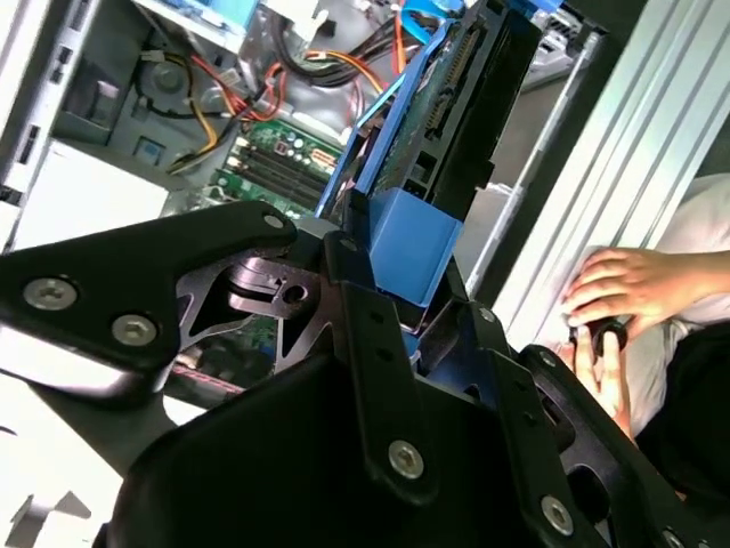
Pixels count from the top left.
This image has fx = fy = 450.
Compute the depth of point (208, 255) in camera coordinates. 8.8 cm
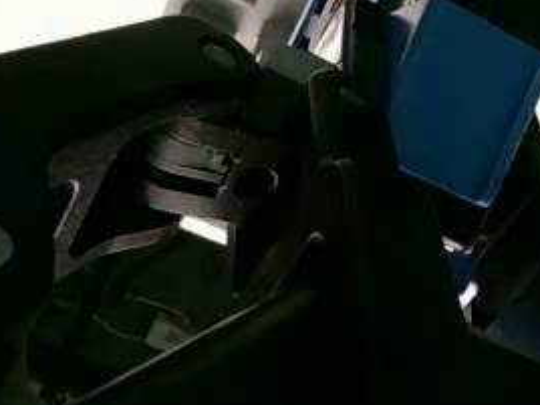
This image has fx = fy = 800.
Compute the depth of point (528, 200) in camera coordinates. 12.7 cm
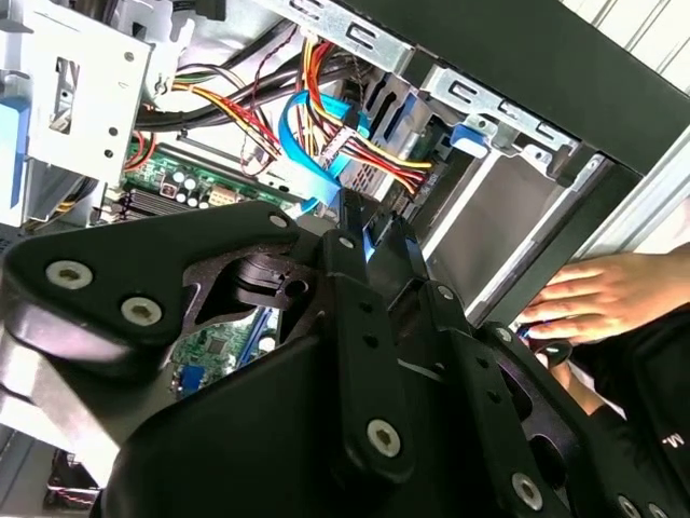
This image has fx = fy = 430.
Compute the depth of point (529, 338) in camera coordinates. 48.7 cm
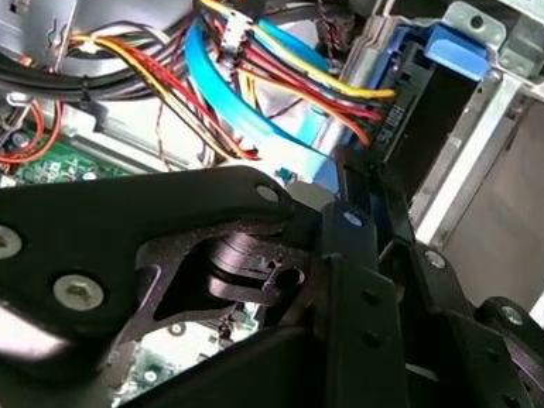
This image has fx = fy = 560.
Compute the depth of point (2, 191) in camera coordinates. 8.3 cm
